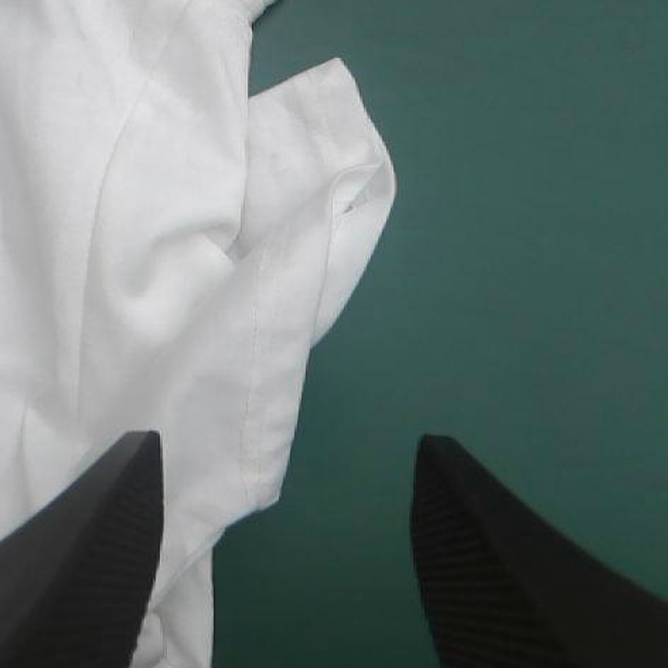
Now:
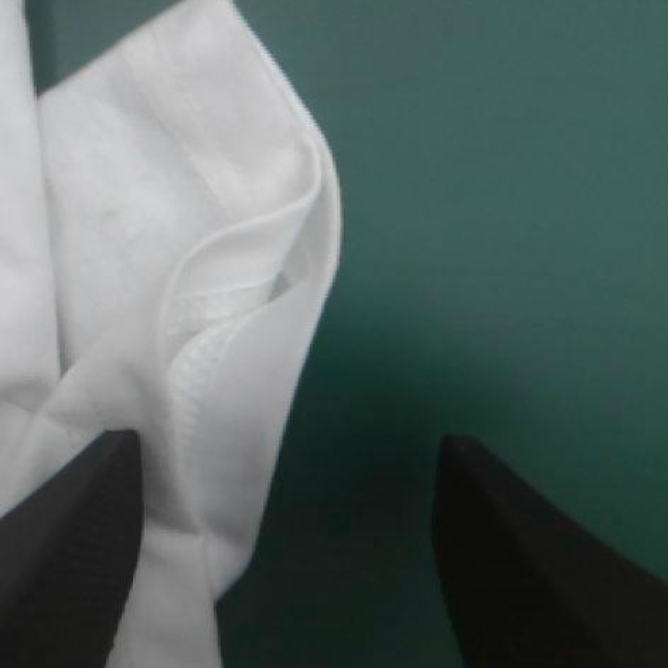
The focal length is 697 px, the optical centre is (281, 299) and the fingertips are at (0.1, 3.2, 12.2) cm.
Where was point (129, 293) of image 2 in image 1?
[280, 197]
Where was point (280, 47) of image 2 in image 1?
[370, 94]
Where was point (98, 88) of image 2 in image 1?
[278, 96]
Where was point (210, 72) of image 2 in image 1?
[333, 97]
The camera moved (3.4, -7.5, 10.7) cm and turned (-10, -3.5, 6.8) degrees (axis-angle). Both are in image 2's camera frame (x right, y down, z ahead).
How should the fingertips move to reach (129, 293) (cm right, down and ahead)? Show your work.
Match in image 1: (280, 197)
Lens distortion: small
Without the rotation = (280, 197) rotated by (10, 3.5, -6.8) degrees = (303, 66)
Parallax in y = 66 - 293 = -227 px
Pixels from centre = 66 - 299 = -233 px
Depth = (focal length * move down - pixels from centre * move ahead) / parallax = (697 * (-7.5) - (-233) * 10.7) / (-227) = (-5227.5 - (-2493.1)) / (-227) = -2734.4 / (-227) = 12.0 cm
Right of the camera = (x - centre x) * depth / focal length = (129 - 281) * 12.0 / 697 = -2.6 cm
Down from the camera = (y - centre y) * depth / focal length = (293 - 299) * 12.0 / 697 = -0.1 cm
Offset = (right, down, depth) - fingertips = (-2.6, -0.1, 12.0) - (0.1, 3.2, 12.2) = (-2.7, -3.3, -0.2) cm
Between the fingers? no
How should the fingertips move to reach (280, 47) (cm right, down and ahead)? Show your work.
Match in image 1: (370, 94)
Lens distortion: small
Without the rotation = (370, 94) rotated by (10, 3.5, -6.8) degrees = (387, -62)
Parallax in y = -62 - 47 = -109 px
Pixels from centre = -62 - 299 = -361 px
Depth = (focal length * move down - pixels from centre * move ahead) / parallax = (697 * (-7.5) - (-361) * 10.7) / (-109) = (-5227.5 - (-3862.7)) / (-109) = -1364.8 / (-109) = 12.5 cm
Right of the camera = (x - centre x) * depth / focal length = (280 - 281) * 12.5 / 697 = 0.0 cm
Down from the camera = (y - centre y) * depth / focal length = (47 - 299) * 12.5 / 697 = -4.5 cm
Offset = (right, down, depth) - fingertips = (0.0, -4.5, 12.5) - (0.1, 3.2, 12.2) = (-0.1, -7.7, 0.3) cm
Between the fingers? no
